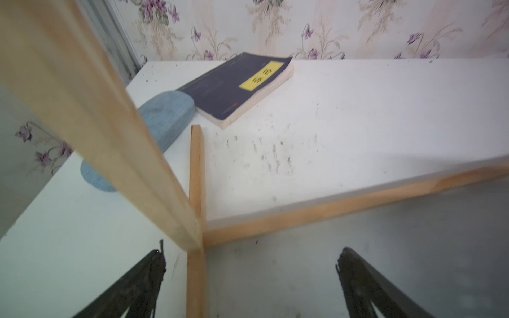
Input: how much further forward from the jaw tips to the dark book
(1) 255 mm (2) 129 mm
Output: (1) 255 mm
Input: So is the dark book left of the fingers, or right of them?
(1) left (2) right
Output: (1) left
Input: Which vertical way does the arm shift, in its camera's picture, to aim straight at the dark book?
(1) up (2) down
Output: (1) up
